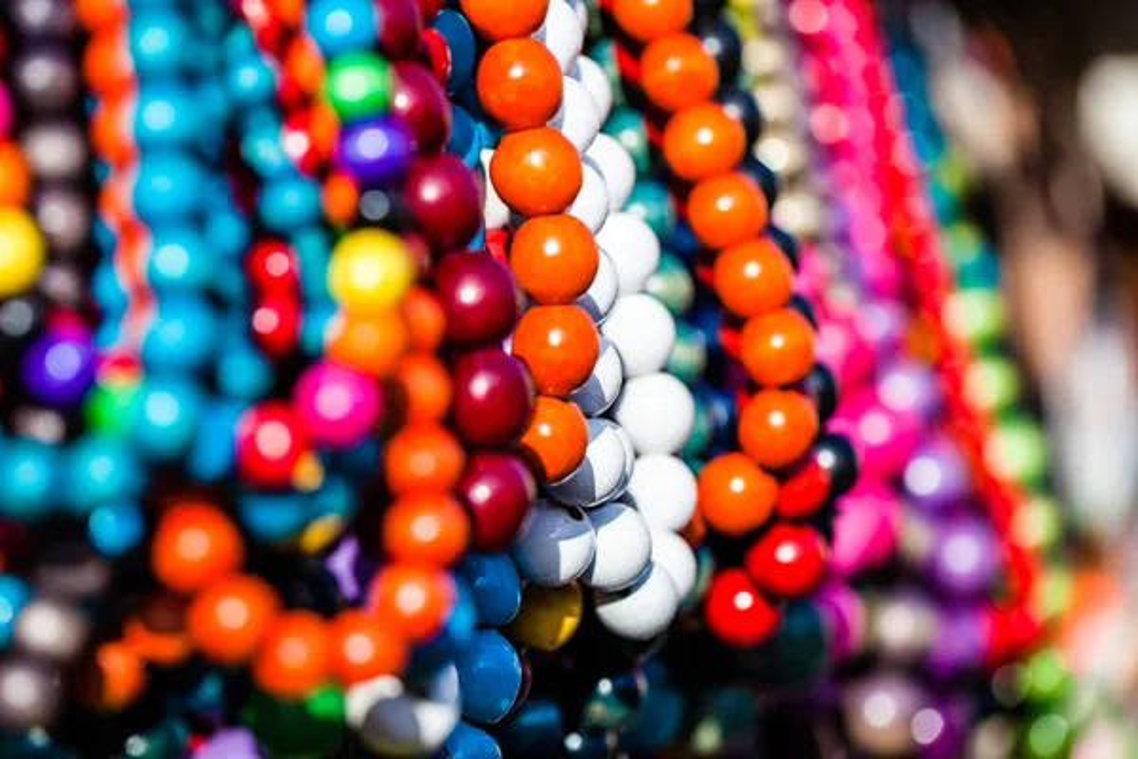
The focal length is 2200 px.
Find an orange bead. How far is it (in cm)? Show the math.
Location: (232, 617)
Opposite edges: (198, 649), (270, 585)
Apparent size = sqrt((270 - 198)^2 + (649 - 585)^2) = 96 px
Actual size: about 1.5 cm
Depth = focal length * actual size / apparent size = 2200 * 1.5 / 96 = 34.4 cm
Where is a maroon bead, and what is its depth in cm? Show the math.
Location: (495, 498)
Opposite edges: (494, 549), (497, 454)
Apparent size = sqrt((497 - 494)^2 + (549 - 454)^2) = 95 px
Actual size: about 1.6 cm
Depth = focal length * actual size / apparent size = 2200 * 1.6 / 95 = 37.1 cm
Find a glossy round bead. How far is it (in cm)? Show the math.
Location: (492, 397)
Opposite edges: (490, 348), (492, 444)
Apparent size = sqrt((492 - 490)^2 + (444 - 348)^2) = 96 px
Actual size: about 1.7 cm
Depth = focal length * actual size / apparent size = 2200 * 1.7 / 96 = 39.0 cm
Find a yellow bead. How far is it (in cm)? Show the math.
Location: (370, 272)
Opposite edges: (332, 296), (404, 245)
Apparent size = sqrt((404 - 332)^2 + (296 - 245)^2) = 88 px
Actual size: about 1.5 cm
Depth = focal length * actual size / apparent size = 2200 * 1.5 / 88 = 37.5 cm
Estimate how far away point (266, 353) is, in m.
0.369
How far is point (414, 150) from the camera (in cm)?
38.0
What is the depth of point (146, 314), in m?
0.353
